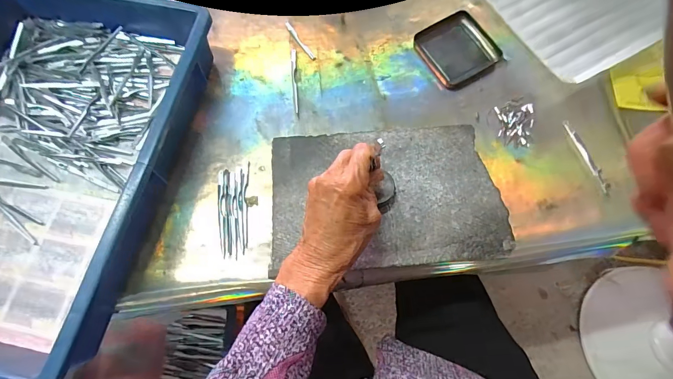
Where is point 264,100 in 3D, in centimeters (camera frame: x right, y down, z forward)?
(-10.0, -12.3, 47.0)

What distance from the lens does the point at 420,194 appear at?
1.191 ft

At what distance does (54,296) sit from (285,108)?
0.342m

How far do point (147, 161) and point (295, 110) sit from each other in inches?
7.75

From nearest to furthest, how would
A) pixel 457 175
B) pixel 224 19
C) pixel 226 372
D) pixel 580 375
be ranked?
pixel 226 372
pixel 457 175
pixel 224 19
pixel 580 375

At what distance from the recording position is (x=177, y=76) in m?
0.383

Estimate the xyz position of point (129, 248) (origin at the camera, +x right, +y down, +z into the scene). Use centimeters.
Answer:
(-21.6, 6.1, 35.3)

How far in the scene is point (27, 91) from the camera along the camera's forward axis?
17.58 inches

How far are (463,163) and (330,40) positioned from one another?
27.6cm

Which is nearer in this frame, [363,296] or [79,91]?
[79,91]

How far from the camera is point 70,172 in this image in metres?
0.420

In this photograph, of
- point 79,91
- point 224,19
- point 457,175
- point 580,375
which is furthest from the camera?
point 580,375

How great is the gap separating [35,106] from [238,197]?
0.986 ft

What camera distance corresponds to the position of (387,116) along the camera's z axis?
1.507 feet

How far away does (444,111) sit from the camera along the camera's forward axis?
1.545ft

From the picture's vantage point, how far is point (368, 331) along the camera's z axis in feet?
2.900

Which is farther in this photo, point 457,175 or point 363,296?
point 363,296

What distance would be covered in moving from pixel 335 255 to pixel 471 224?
16.6cm

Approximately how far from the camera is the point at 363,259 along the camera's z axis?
0.340 metres

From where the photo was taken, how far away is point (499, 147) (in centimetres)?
45.4

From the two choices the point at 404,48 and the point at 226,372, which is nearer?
the point at 226,372

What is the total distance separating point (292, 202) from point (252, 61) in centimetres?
25.4

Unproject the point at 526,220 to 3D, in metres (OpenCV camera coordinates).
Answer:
(0.231, 0.037, 0.413)
